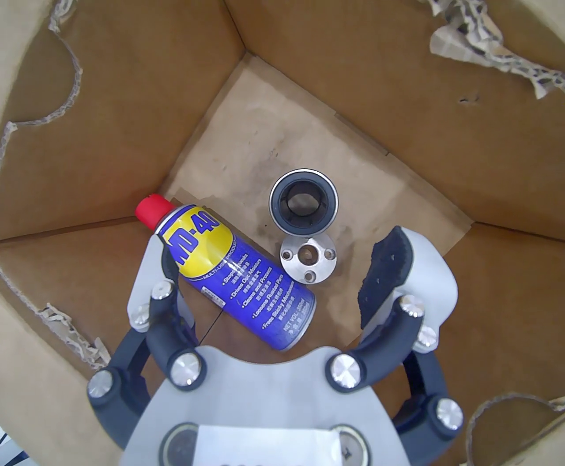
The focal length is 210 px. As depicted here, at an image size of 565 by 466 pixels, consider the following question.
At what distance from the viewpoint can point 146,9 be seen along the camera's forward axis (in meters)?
0.11

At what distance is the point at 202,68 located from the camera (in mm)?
175

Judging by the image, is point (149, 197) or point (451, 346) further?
point (149, 197)

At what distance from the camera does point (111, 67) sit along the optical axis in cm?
11.6

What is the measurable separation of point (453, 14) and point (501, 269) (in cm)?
17.2

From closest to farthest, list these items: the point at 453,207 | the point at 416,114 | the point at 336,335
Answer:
1. the point at 416,114
2. the point at 453,207
3. the point at 336,335

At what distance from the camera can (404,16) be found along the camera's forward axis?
0.245 feet

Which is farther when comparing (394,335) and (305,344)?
(305,344)

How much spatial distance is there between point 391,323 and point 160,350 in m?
0.07

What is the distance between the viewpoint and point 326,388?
5.4 cm

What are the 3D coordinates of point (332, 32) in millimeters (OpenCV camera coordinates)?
(31, -106, 110)

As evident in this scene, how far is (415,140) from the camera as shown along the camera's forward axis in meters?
0.15

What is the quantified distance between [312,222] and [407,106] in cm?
9.6

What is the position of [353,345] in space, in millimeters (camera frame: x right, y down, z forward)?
(86, 136, 232)

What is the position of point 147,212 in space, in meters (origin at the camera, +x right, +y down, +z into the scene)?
(-0.122, -0.011, 0.197)

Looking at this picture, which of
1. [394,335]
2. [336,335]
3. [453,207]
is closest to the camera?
[394,335]

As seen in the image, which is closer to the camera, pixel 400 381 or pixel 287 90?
pixel 400 381

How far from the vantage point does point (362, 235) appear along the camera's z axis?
0.22 meters

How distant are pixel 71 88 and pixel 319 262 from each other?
211mm

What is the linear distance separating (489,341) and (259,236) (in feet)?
0.66

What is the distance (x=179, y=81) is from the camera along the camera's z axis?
0.17 meters

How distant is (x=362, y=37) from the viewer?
99 mm

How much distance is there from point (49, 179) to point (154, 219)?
3.15 inches
